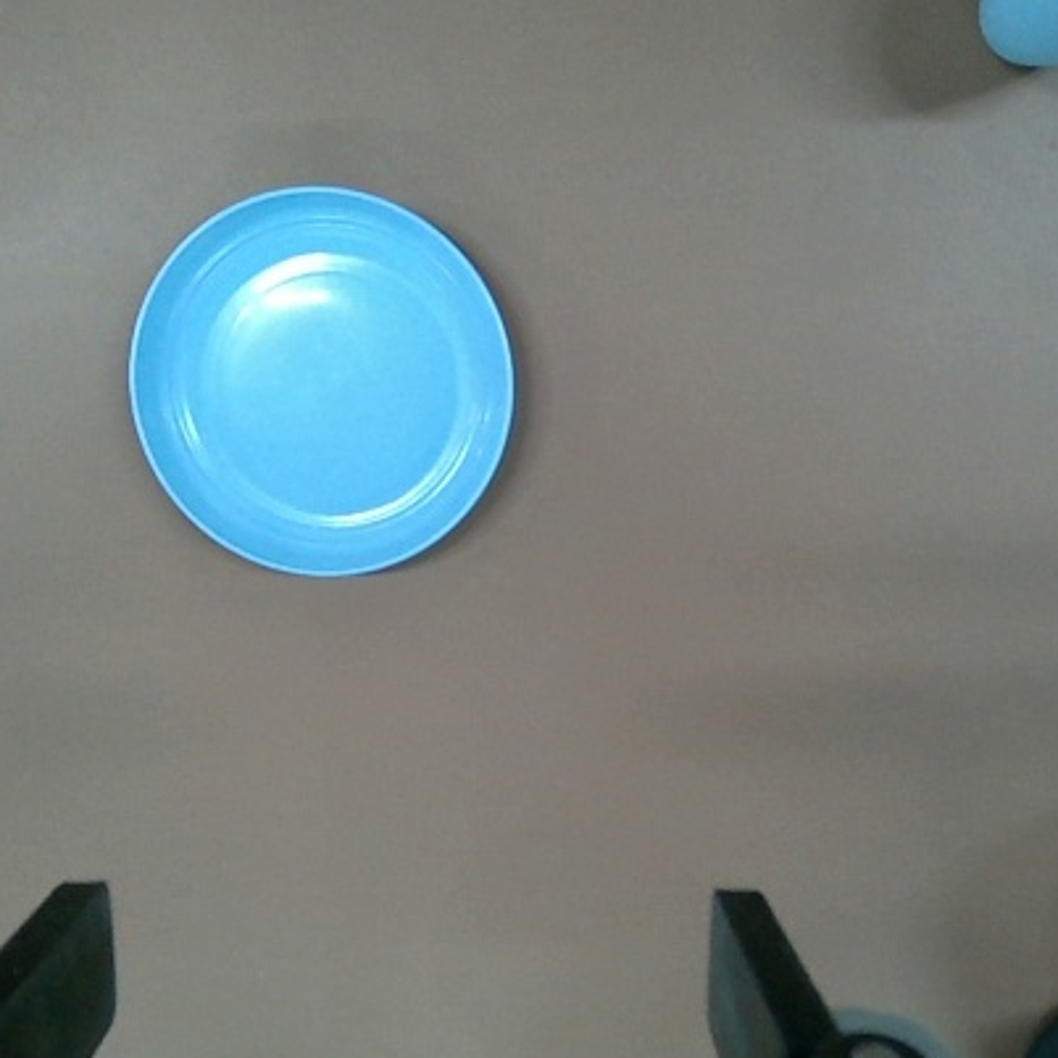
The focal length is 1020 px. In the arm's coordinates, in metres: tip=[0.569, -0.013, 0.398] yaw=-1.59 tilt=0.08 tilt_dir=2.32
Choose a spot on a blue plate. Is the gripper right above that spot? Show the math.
Blue plate: at (322, 382)
Spot straight below the gripper: (505, 526)
Gap right in the image ~ -0.095 m
Gap up in the image ~ 0.078 m
Image right, in the arm's axes = (cos(yaw), sin(yaw)) = (cos(-1.59), sin(-1.59)) = (-0.019, -1.000)
Image up, in the arm's axes = (-sin(yaw), cos(yaw)) = (1.000, -0.019)
Move = gap right * image right + gap up * image up = -0.095 * (-0.019, -1.000) + 0.078 * (1.000, -0.019) = (0.080, 0.094) m
Goal = tip + move = (0.569, -0.013) + (0.080, 0.094) = (0.649, 0.081) m
Length of the move = sqrt(0.080**2 + 0.094**2) = 0.123 m
Lined up (within 0.02 m)? 0.123 >= 0.02, so no
